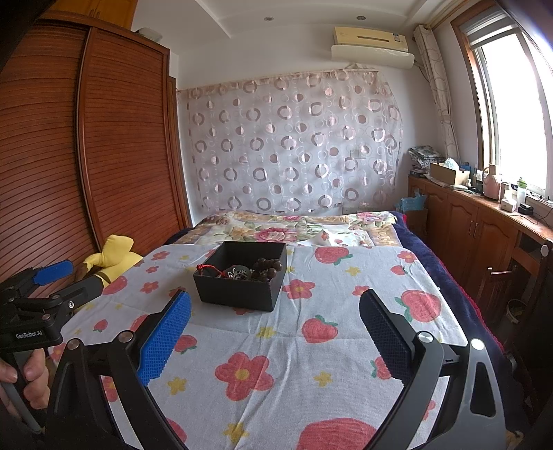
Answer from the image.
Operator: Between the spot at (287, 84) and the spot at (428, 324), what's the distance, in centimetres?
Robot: ~224.5 cm
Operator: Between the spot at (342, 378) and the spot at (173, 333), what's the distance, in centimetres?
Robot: ~19.6 cm
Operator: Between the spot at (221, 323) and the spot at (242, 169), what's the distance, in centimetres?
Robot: ~207.8 cm
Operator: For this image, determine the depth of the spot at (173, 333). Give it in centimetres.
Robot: ~8.5 cm
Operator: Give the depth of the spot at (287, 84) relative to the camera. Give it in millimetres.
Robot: ~1768 mm
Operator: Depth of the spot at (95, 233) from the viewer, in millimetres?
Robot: ~704 mm
